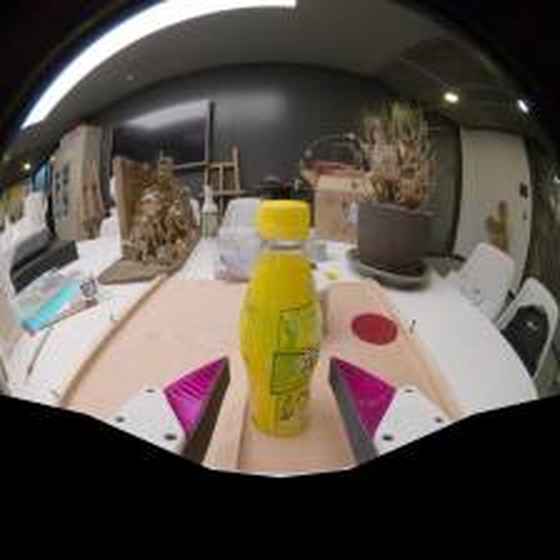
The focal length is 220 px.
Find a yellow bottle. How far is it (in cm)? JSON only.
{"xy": [281, 318], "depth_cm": 12.8}
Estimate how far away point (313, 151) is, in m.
2.260
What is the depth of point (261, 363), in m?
0.140
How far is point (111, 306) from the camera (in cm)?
40.8
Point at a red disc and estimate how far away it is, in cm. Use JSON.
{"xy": [368, 328], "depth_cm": 36.4}
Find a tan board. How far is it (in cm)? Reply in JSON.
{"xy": [186, 326], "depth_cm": 36.8}
